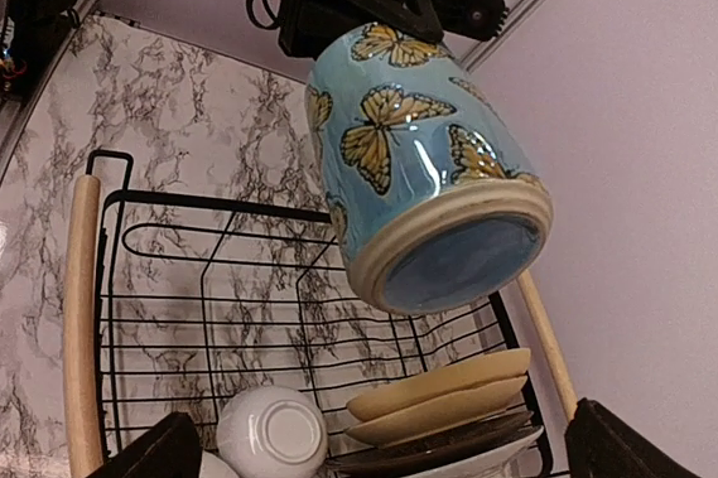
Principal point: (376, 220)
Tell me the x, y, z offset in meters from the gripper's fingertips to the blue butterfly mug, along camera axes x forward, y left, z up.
(0.034, -0.017, 0.056)
